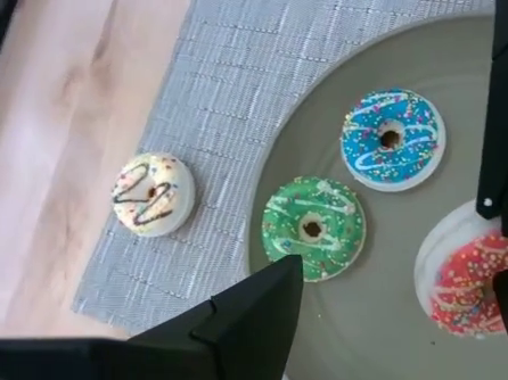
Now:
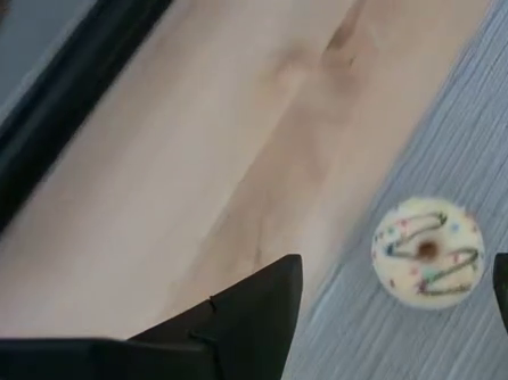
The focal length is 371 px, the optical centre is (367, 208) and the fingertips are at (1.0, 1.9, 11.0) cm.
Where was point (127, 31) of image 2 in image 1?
out of view
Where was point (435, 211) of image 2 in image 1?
[141, 162]
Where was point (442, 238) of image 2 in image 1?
[153, 180]
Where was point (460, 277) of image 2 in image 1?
[160, 205]
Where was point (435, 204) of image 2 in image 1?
[143, 157]
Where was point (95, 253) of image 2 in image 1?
out of view
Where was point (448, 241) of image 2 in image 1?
[155, 182]
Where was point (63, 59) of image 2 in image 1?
out of view
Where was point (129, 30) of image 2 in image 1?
out of view
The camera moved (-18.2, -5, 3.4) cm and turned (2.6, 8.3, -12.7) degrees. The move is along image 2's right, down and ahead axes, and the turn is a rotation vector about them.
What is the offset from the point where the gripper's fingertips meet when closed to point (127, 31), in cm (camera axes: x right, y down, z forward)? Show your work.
Match in image 1: out of view, so can't triangulate
Estimated depth ~ 20.1 cm
Right of the camera ~ -13.2 cm
Down from the camera ~ -9.8 cm
From the fingertips = (right, down, depth) - fingertips = (-13.2, -9.8, 20.1) - (1.0, 1.9, 11.0) = (-14.2, -11.7, 9.1) cm
Between the fingers? no
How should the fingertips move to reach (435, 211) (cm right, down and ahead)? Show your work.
Match in image 1: (141, 162)
Lens distortion: small
Without the rotation = (141, 162) rotated by (-2.6, -8.3, 12.7) degrees = (78, 116)
Shift in x = 78 - 435 = -357 px
Pixels from centre = 78 - 367 = -289 px
Depth = (focal length * move right - pixels from centre * move ahead) / shift = (371 * (-18.2) - (-289) * 3.4) / (-357) = (-6752.2 - (-982.6)) / (-357) = -5769.6 / (-357) = 16.2 cm
Right of the camera = (x - centre x) * depth / focal length = (435 - 367) * 16.2 / 371 = 3.0 cm
Down from the camera = (y - centre y) * depth / focal length = (211 - 208) * 16.2 / 371 = 0.1 cm
From the fingertips = (right, down, depth) - fingertips = (3.0, 0.1, 16.2) - (1.0, 1.9, 11.0) = (2.0, -1.8, 5.2) cm
Between the fingers? no
